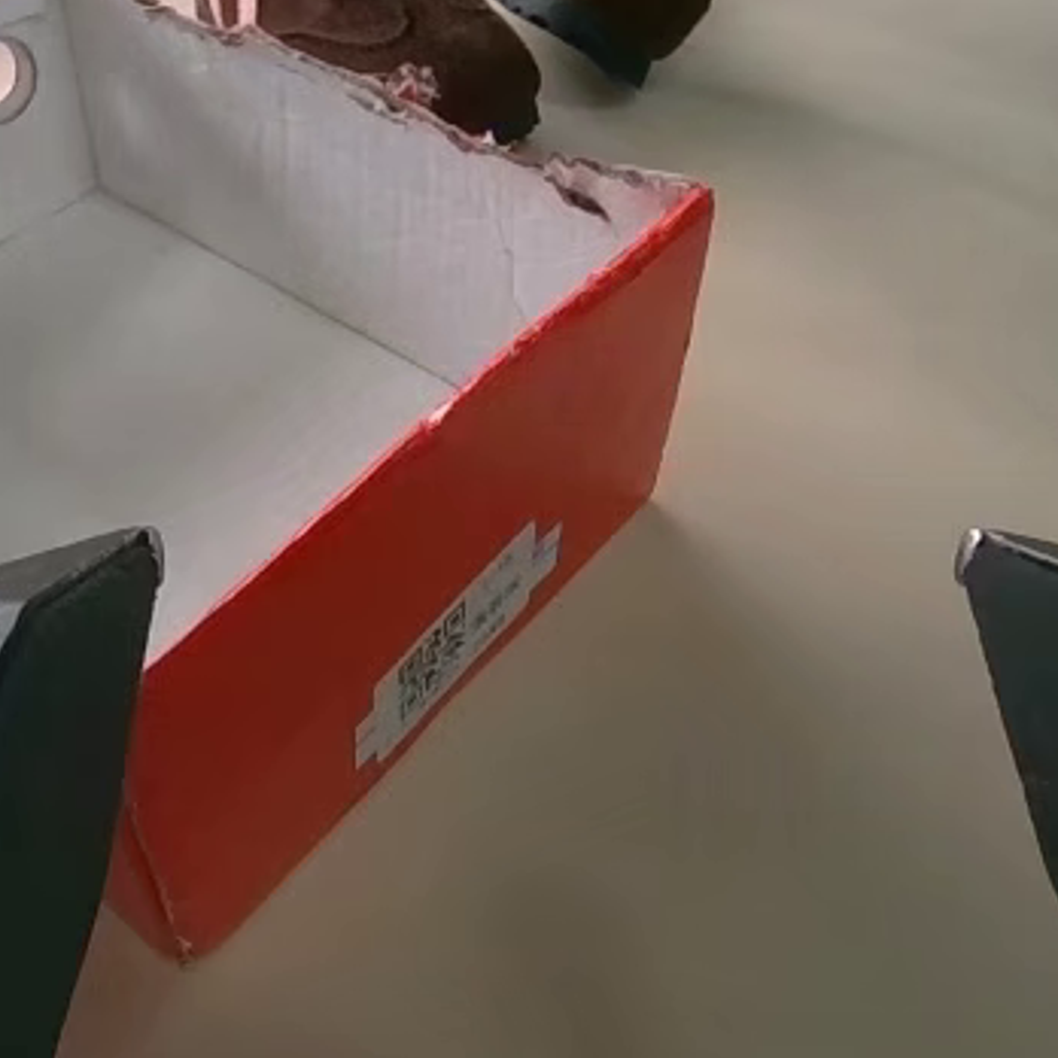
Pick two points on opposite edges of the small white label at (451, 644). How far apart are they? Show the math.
Physical span ≈ 4.7 cm
Edge pixels: (356, 749), (558, 529)
Span in pixels = √((558 − 356)² + (749 − 529)²) = 299 px
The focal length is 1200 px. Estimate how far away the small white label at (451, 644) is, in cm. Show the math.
Depth = focal length × physical span / span in pixels = 1200 × 4.7 / 299 = 18.9 cm
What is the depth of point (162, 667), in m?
0.12
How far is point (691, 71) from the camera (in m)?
0.33
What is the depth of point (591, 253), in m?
0.20
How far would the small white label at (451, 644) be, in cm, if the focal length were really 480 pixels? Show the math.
Depth = focal length × physical span / span in pixels = 480 × 4.7 / 299 = 7.5 cm
